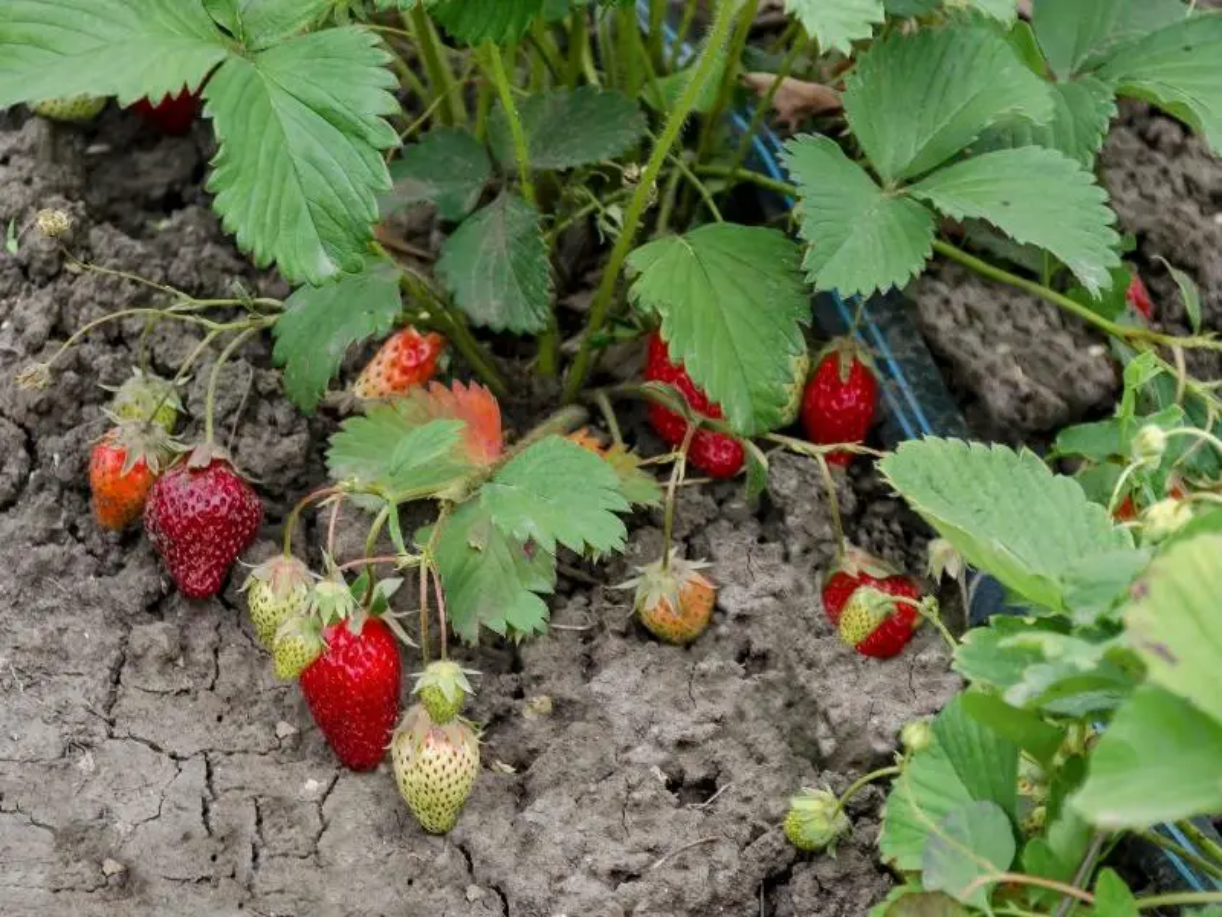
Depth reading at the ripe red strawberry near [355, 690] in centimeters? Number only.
61.1
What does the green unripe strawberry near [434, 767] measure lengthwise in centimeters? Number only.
3.3
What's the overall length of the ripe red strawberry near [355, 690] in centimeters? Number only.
4.0
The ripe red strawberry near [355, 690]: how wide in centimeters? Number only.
2.5
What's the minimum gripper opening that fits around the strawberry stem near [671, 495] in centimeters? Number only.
0.2
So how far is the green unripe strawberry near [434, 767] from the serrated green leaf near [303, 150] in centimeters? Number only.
15.7
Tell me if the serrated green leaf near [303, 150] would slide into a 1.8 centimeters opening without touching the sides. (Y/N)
N
